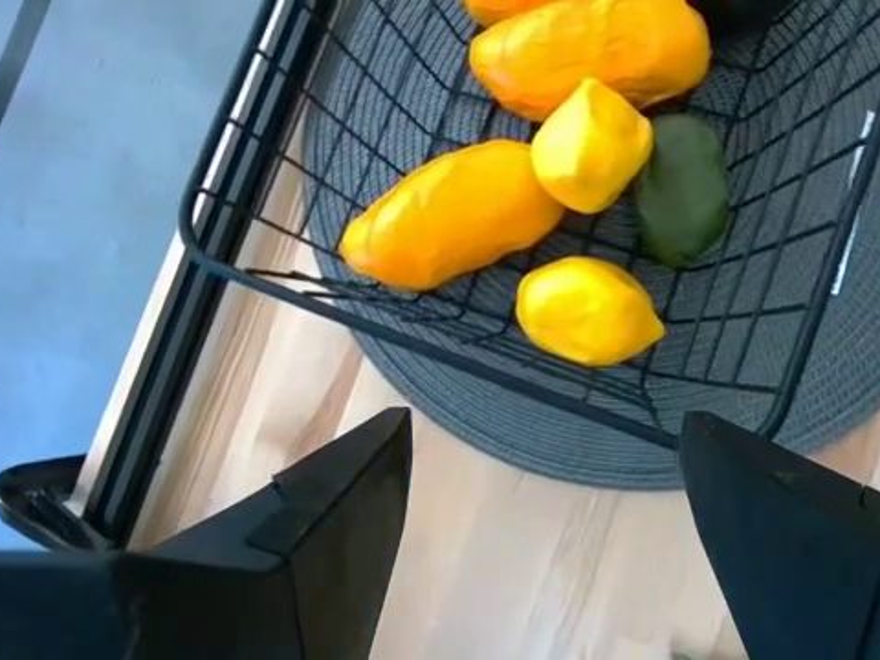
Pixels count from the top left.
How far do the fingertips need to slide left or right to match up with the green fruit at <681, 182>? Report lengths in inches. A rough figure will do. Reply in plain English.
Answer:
Relative to the jaws, the side-to-side position of the green fruit at <681, 182> is 3 inches right.
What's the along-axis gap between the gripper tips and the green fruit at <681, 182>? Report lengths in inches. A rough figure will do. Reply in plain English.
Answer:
Only counting the approach direction, the green fruit at <681, 182> is forward of the fingertip plane by 7 inches.
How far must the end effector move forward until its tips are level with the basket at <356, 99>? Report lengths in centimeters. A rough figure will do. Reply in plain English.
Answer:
Looking down the gripper's axis, the fingertips are behind the basket at <356, 99> by 27 centimeters.
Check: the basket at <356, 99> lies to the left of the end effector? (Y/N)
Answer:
Y
